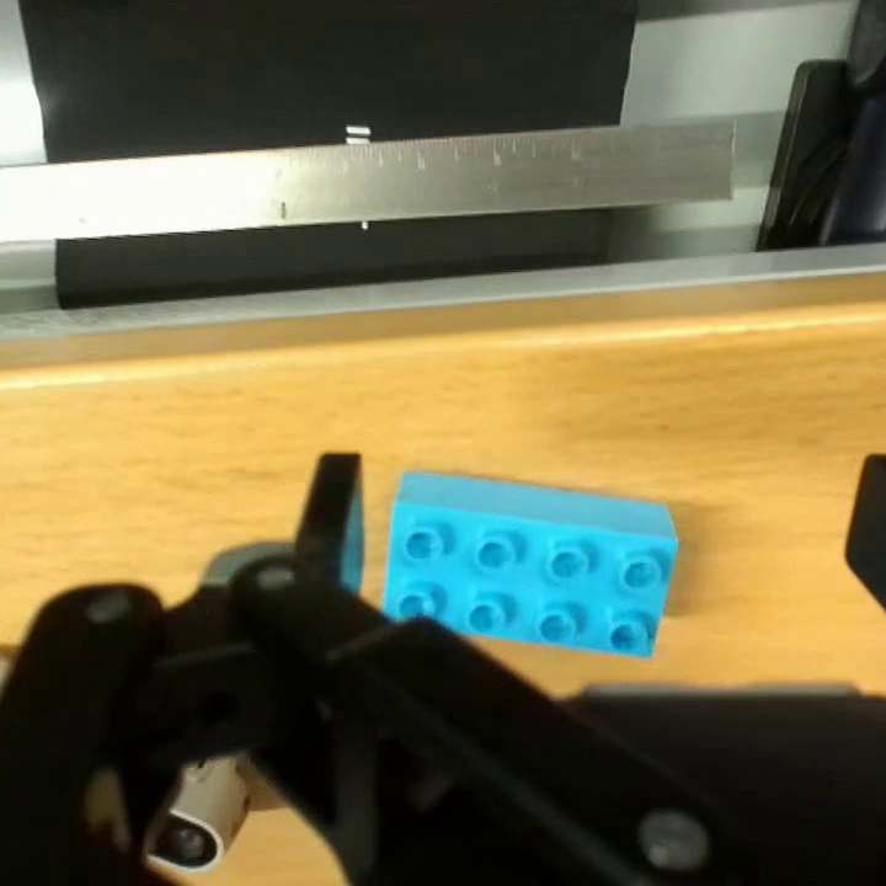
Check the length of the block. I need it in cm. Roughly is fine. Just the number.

7

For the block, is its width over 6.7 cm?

Nope

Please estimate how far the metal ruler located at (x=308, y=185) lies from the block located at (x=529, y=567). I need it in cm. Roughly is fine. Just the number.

17

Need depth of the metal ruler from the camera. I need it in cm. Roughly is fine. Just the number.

31

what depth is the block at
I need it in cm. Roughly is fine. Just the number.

21

